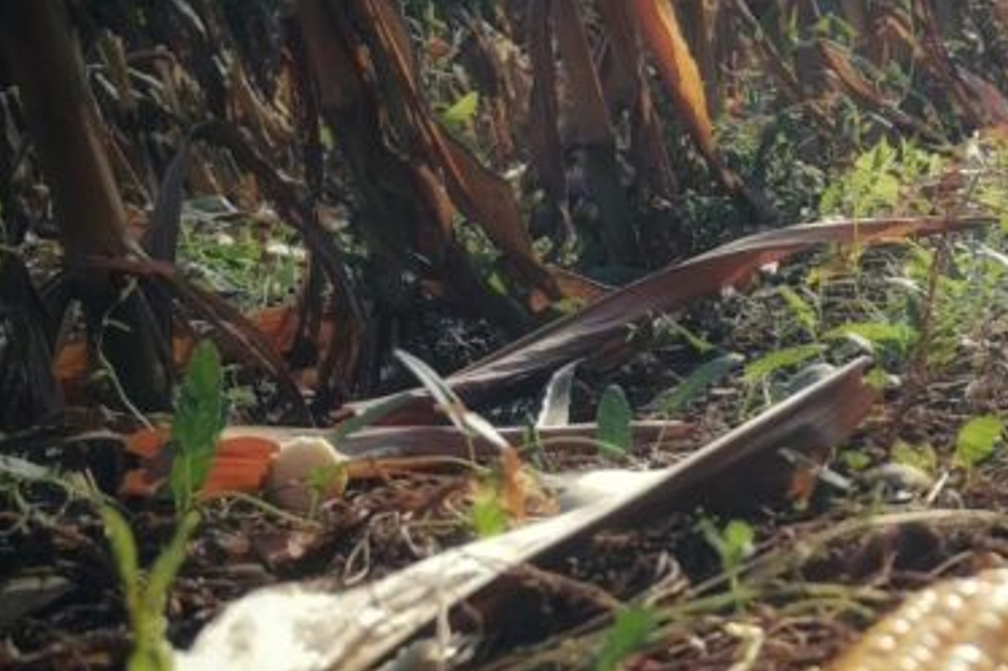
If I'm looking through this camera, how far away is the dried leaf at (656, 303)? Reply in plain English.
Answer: Estimated at 754 mm.
